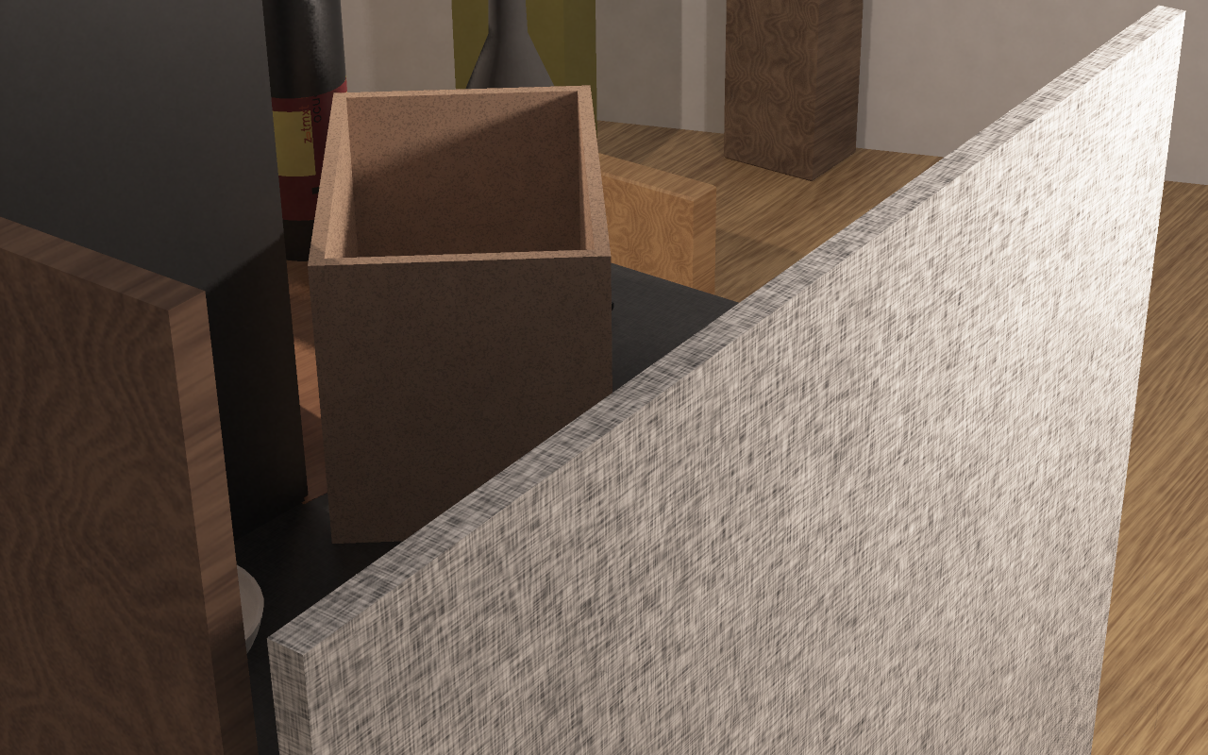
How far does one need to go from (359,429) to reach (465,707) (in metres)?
0.523

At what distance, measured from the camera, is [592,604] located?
3.482 feet

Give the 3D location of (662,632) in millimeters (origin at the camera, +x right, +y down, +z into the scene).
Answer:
(31, 133, 1131)

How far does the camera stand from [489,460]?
1508 mm

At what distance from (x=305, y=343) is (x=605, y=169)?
1.553m

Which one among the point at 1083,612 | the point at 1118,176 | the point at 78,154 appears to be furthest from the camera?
the point at 1083,612

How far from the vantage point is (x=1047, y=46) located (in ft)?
12.574

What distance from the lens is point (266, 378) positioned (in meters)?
1.513

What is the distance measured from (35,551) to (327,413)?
1.715ft

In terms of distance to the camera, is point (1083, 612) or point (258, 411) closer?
point (258, 411)

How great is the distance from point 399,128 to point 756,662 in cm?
63.0

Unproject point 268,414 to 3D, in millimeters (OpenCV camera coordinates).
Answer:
(-236, 26, 1526)

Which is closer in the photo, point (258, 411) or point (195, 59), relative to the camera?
point (195, 59)

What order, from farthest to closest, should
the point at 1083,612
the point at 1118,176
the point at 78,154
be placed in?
1. the point at 1083,612
2. the point at 1118,176
3. the point at 78,154

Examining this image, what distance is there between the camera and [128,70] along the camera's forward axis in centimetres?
133.2

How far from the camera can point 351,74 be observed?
4.265m

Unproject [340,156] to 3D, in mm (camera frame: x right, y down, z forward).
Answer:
(-195, -163, 1599)

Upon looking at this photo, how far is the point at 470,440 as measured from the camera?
1499mm

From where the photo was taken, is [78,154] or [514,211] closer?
[78,154]

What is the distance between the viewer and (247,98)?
1.416 meters

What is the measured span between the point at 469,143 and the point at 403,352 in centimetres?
29.4

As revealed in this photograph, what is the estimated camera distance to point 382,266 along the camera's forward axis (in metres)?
1.430

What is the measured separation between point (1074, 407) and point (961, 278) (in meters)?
0.276
